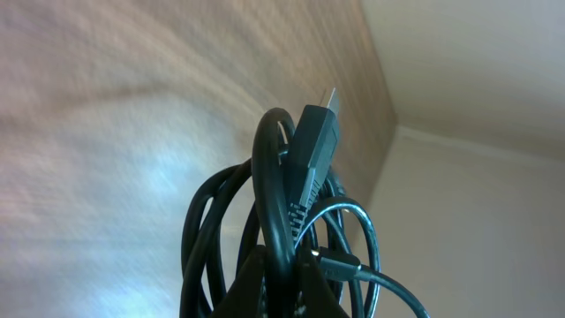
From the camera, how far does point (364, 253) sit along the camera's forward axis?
0.825 meters

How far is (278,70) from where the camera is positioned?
328mm

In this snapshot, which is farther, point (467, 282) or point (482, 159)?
point (482, 159)

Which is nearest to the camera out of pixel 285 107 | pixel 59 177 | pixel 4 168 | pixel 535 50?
pixel 4 168

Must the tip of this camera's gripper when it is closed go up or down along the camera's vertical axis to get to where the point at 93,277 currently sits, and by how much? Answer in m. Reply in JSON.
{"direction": "down", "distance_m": 0.055}

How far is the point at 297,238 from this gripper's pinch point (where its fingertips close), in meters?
0.013

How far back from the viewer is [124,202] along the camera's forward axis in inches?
8.61

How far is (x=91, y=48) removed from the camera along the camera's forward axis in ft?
0.569

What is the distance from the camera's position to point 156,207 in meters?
0.244

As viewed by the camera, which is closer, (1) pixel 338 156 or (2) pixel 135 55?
(2) pixel 135 55

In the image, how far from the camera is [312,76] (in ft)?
1.285

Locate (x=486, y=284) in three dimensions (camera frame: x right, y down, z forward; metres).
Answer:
(0.495, 0.304, 0.688)

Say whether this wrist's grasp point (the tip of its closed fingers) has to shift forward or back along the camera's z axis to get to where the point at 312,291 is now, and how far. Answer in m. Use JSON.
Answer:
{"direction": "back", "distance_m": 0.031}

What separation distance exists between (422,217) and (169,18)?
2.601ft

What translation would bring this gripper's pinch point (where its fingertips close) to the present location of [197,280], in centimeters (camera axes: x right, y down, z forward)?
(-3.1, 1.2, 1.2)

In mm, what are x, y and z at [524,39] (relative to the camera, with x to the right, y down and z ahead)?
(336, -168, 394)

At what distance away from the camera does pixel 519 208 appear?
2.288 feet

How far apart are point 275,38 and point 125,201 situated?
0.715 feet

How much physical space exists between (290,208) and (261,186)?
2.2 centimetres

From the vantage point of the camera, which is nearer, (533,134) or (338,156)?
(338,156)

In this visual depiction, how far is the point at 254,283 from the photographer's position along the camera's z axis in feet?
0.222

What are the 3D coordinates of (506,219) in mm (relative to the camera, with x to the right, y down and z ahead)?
(554, 148, 704)

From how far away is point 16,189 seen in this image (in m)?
0.162

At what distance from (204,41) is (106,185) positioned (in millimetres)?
137

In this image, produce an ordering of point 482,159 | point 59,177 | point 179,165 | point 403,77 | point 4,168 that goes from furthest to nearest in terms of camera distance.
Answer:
point 482,159, point 403,77, point 179,165, point 59,177, point 4,168

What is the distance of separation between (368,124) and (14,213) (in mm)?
600

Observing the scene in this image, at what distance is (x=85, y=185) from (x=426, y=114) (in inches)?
29.40
